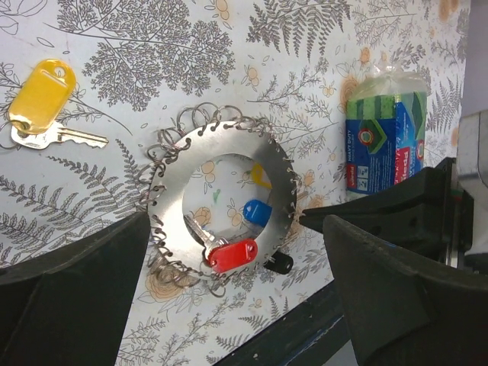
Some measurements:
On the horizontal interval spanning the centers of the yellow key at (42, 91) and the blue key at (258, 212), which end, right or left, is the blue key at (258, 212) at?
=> right
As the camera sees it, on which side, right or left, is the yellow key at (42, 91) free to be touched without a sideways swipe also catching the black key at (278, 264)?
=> left
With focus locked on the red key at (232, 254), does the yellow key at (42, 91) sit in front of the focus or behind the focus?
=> in front of the focus
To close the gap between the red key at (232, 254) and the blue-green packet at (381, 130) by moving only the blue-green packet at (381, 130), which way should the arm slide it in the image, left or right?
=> left
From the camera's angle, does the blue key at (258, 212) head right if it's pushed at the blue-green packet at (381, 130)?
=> yes
